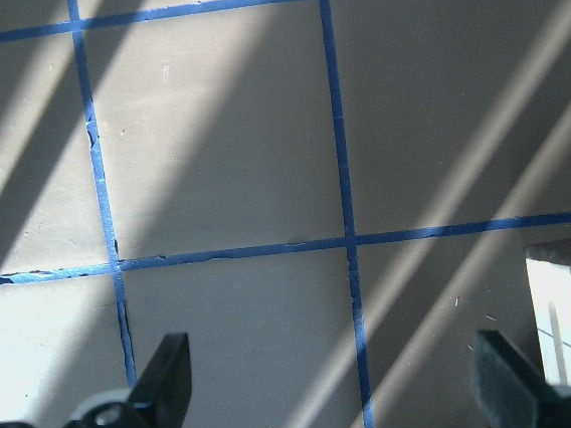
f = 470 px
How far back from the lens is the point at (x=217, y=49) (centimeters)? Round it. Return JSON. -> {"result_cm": 45}
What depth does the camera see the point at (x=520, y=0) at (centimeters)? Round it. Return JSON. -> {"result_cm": 43}
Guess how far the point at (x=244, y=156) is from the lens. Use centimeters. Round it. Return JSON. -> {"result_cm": 45}
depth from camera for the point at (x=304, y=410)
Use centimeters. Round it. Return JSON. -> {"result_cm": 47}
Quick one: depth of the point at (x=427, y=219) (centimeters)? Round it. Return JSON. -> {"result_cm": 45}
